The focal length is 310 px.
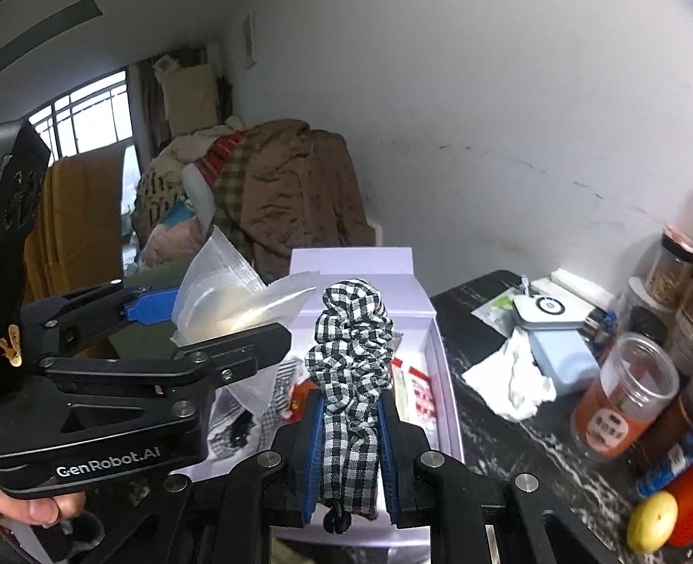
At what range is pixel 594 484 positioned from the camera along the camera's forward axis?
0.179 m

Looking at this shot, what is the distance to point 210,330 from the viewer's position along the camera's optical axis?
15.1cm

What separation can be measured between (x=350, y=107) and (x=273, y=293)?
0.870 m

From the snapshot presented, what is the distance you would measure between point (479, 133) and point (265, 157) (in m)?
0.489

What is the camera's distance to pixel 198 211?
27.84 inches

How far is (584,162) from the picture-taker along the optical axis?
33.4 centimetres

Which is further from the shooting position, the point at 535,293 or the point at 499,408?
the point at 535,293

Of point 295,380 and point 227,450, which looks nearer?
point 227,450

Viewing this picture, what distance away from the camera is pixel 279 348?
135mm

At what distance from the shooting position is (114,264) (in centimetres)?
104.7

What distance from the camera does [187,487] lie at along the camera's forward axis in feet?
0.188

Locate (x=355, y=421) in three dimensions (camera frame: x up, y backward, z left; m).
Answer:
(-0.048, -0.100, -0.003)

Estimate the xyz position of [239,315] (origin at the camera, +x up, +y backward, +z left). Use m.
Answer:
(-0.016, -0.151, 0.054)

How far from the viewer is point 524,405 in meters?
0.258

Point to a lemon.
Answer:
(653, 523)

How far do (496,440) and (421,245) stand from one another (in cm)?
57.1

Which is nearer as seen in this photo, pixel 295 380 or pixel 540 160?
pixel 295 380

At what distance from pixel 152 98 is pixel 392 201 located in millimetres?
3019

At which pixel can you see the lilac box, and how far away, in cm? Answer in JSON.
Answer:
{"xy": [440, 376], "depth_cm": 27.3}
